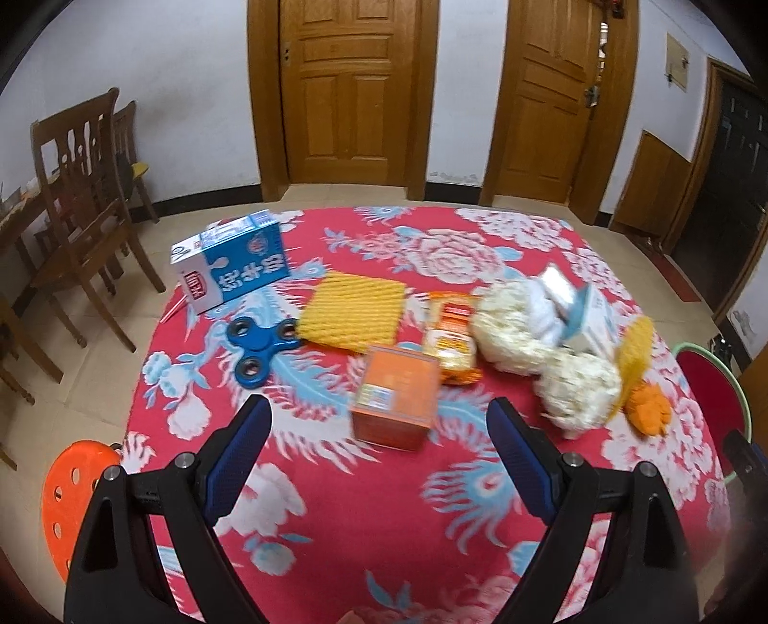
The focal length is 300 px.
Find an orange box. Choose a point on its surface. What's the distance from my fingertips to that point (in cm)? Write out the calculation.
Where the fingertips would meet: at (380, 394), depth: about 13.1 cm
Orange box: at (393, 410), depth: about 14.3 cm
Forward = object depth - fingertip depth = 14.3 - 13.1 = 1.2 cm
Right of the fingertips: about 0.7 cm
Down from the fingertips: about 1.2 cm
Total distance = sqrt(forward^2 + right^2 + down^2) = sqrt(1.2^2 + 0.7^2 + 1.2^2) = 1.8 cm
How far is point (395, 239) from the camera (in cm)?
34.3
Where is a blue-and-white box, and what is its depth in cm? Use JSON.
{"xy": [228, 260], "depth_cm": 24.0}
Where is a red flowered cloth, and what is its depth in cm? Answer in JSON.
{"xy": [337, 523], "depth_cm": 14.1}
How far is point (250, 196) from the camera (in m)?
1.621
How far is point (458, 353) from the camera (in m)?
0.203
